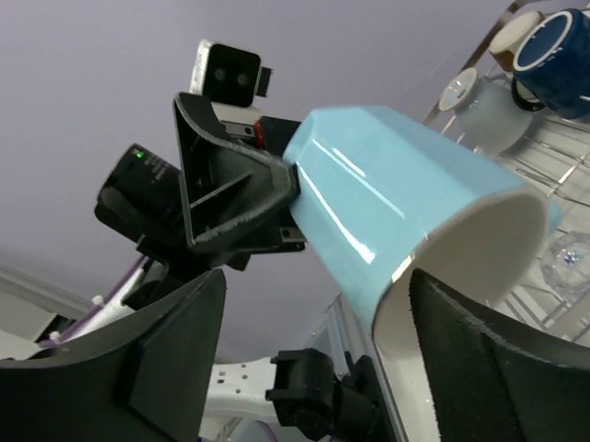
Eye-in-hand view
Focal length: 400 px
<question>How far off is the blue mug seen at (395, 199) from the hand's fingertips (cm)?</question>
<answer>My estimate: 4.1 cm.</answer>
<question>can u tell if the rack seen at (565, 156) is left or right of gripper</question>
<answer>Should be right.</answer>
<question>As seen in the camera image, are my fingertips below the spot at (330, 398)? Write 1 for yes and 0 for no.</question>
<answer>0.</answer>
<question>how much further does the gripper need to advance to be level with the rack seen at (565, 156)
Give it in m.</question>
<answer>It's 0.277 m.</answer>
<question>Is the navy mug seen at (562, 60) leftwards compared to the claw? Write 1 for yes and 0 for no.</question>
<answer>0</answer>
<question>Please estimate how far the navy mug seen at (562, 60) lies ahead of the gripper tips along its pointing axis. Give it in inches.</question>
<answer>11.9 in from the fingertips.</answer>
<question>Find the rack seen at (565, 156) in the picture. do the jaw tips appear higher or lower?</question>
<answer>The jaw tips are lower in the picture.</answer>
